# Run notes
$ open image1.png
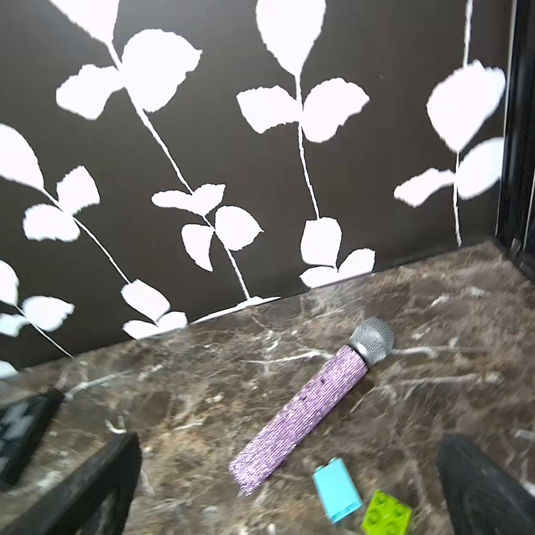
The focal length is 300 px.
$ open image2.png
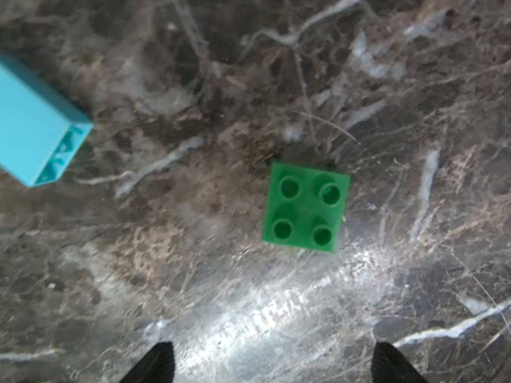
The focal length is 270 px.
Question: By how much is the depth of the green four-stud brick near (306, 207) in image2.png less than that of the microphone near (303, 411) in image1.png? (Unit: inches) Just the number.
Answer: 8.8

